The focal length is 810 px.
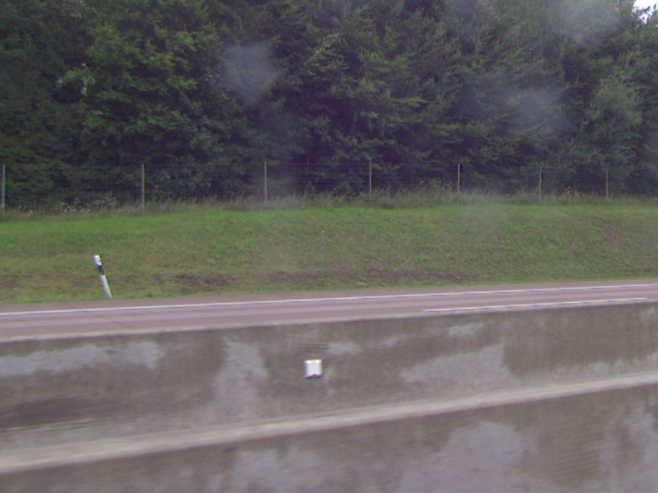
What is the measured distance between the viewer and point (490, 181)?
42.6 m

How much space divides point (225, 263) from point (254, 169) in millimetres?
11127

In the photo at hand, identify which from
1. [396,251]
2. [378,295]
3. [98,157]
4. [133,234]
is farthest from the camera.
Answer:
[98,157]

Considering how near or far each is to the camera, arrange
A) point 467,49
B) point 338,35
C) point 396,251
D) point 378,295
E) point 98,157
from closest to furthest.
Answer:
point 378,295
point 396,251
point 98,157
point 338,35
point 467,49

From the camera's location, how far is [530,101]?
44028mm

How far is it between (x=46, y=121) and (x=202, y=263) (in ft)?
37.7

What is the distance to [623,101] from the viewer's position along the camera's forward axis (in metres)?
41.5

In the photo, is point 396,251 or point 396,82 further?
point 396,82

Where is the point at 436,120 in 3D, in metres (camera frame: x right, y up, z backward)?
(5.20, 5.84, -38.71)

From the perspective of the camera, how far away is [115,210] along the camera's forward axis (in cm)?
3084

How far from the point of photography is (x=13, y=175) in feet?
104

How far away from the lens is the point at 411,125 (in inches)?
1574

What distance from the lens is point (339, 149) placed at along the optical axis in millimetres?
36750

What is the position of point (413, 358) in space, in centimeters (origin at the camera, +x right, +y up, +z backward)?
(56, -70, -531)

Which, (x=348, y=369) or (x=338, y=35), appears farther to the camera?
(x=338, y=35)

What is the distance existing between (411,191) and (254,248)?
11.6 metres

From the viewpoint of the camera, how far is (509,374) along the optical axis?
5.69 meters

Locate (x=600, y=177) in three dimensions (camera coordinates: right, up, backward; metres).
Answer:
(15.78, 3.85, -46.15)

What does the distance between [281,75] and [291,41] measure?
1.78 meters

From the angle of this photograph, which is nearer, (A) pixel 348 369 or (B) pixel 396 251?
(A) pixel 348 369

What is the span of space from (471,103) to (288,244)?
1806 centimetres

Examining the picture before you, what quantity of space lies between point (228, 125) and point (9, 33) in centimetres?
1094

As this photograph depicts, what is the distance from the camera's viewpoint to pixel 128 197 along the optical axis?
3510 centimetres
